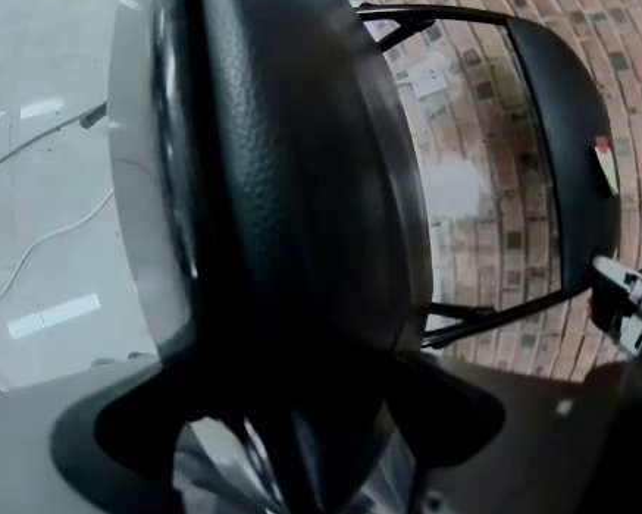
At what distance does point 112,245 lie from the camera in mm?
310

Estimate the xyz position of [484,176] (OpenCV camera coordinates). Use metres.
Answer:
(0.382, -0.177, 0.451)

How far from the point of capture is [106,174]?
0.290 metres

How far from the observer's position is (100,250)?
0.299 m

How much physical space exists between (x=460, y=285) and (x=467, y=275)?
0.116ft

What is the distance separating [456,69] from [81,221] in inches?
34.29

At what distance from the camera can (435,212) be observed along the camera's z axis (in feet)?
1.808

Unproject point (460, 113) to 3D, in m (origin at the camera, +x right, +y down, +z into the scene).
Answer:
(0.337, -0.324, 0.430)

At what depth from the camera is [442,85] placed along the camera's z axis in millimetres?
425

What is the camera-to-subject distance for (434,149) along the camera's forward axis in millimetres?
500

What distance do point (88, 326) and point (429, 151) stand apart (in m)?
0.869

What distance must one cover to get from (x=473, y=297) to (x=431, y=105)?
49.7cm

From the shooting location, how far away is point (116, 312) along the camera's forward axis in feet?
1.039

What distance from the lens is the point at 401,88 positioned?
0.483m
